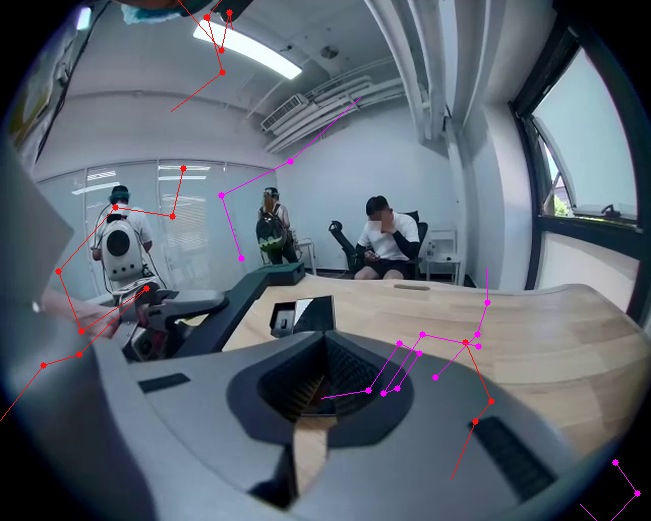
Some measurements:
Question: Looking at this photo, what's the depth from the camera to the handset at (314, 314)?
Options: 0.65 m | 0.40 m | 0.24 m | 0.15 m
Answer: 0.24 m

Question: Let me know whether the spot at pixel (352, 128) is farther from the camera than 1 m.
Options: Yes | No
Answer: Yes

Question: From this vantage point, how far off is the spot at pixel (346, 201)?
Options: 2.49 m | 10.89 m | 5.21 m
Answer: 2.49 m

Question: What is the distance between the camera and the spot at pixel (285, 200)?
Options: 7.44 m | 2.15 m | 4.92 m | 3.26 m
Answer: 3.26 m

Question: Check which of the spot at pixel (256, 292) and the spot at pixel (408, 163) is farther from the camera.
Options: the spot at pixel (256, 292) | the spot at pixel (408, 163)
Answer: the spot at pixel (408, 163)

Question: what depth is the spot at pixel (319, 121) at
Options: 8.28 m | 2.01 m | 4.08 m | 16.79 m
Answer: 2.01 m

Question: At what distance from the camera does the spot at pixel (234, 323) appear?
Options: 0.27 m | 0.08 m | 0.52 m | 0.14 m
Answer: 0.14 m

